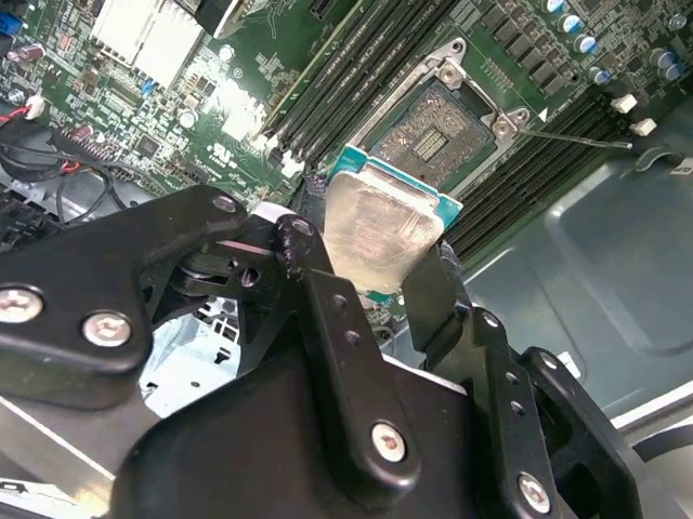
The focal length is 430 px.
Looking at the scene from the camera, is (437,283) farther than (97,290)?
Yes

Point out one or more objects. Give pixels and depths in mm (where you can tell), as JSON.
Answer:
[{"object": "thin wire lever", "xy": [584, 140]}, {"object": "cpu", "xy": [380, 226], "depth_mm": 145}]

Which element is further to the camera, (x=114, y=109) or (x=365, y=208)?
(x=114, y=109)

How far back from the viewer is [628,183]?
248mm

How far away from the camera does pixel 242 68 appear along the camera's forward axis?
0.24 meters

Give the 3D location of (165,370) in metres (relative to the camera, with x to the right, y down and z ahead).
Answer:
(-0.109, 0.069, 0.260)

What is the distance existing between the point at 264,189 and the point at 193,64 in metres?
0.08

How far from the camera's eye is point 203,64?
0.774 feet

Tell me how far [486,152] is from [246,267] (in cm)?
20.1

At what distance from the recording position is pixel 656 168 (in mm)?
238

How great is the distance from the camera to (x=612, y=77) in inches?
9.20

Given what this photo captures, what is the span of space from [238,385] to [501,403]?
5.0 centimetres

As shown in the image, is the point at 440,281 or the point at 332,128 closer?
the point at 440,281

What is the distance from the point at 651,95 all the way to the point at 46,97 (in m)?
0.35

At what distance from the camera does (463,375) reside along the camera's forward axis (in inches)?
3.94

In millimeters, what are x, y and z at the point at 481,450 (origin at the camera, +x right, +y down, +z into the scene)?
(24, 34, 76)

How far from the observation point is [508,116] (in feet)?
0.81

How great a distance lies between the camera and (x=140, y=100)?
24.8cm
